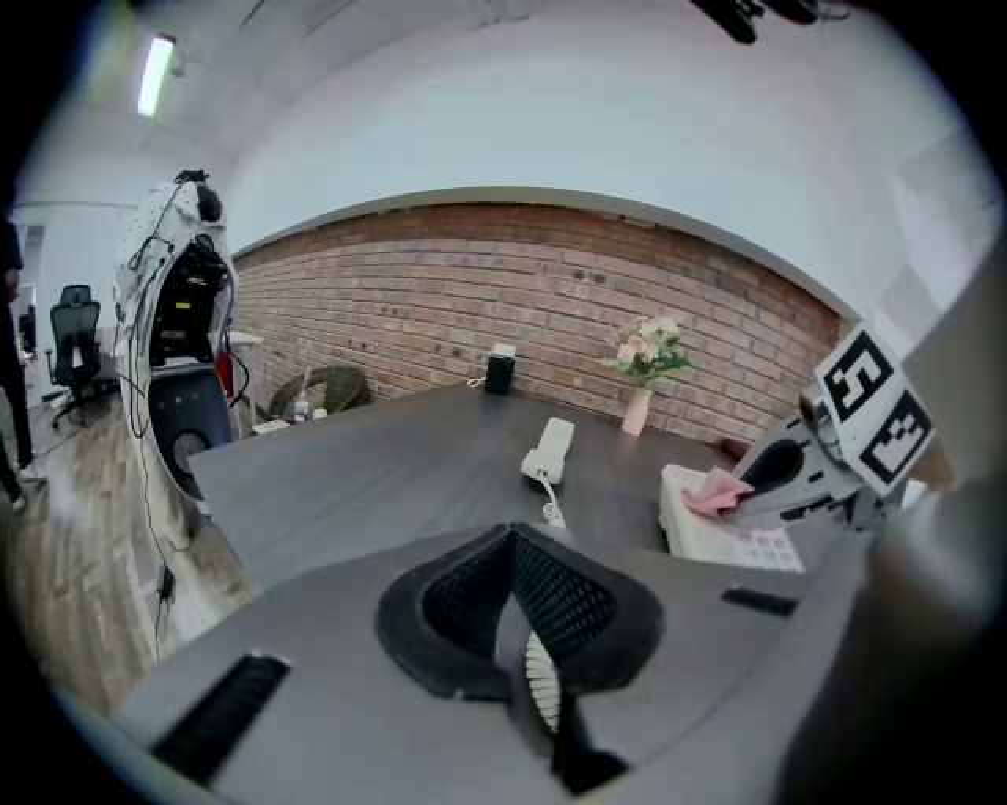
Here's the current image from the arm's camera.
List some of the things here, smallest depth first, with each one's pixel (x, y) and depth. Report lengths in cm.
- white telephone handset: [546, 459], 27.5 cm
- flower bouquet: [645, 346], 50.6 cm
- pink flower vase: [633, 422], 62.2 cm
- black pen holder: [499, 371], 72.0 cm
- plastic bottle: [301, 412], 86.7 cm
- wicker chair: [346, 389], 95.5 cm

